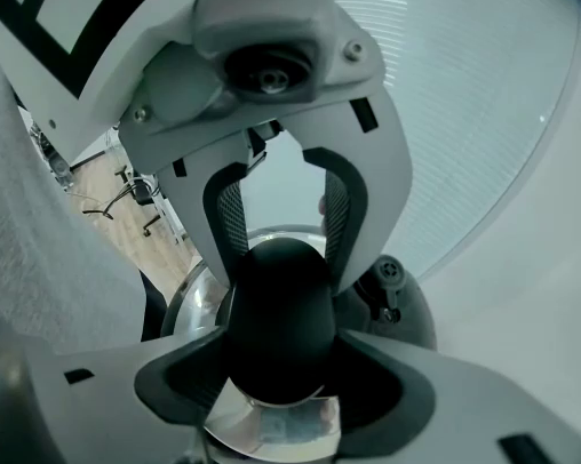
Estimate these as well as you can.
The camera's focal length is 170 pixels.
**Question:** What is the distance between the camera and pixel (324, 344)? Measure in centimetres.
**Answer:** 7.0 cm

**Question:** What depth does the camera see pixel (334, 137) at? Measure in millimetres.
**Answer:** 67 mm

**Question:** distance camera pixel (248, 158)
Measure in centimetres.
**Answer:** 7.7 cm

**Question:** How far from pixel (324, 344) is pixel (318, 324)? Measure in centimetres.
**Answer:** 1.0 cm

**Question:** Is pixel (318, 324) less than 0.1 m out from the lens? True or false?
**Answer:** True

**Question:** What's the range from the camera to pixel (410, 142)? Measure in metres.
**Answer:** 0.419 m

